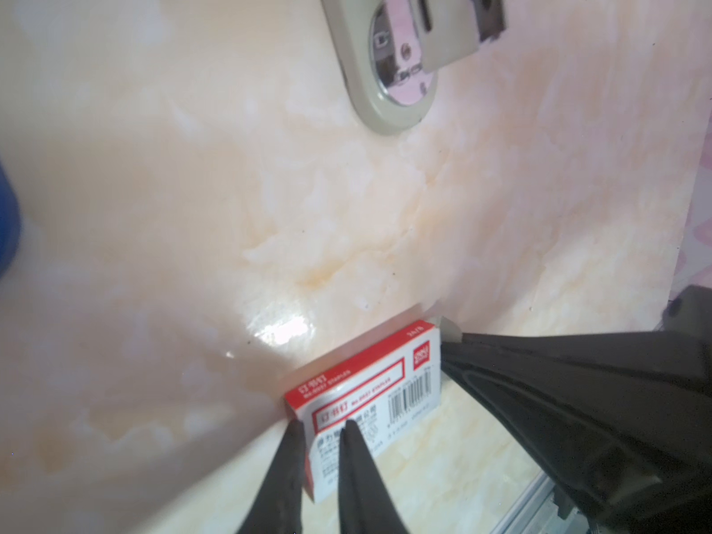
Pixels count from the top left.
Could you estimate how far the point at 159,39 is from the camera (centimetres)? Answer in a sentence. Along the camera's viewing axis, the point at 159,39 is 6.3 cm out.
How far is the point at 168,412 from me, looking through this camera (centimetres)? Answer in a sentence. In this image, the depth of the point at 168,412 is roughly 7.8 cm.
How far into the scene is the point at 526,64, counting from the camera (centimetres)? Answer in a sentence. Along the camera's viewing axis, the point at 526,64 is 15.8 cm out.
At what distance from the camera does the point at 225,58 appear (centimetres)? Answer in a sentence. Looking through the camera, the point at 225,58 is about 7.2 cm away.
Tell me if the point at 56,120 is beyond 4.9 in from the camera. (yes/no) no
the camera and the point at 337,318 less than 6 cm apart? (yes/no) no
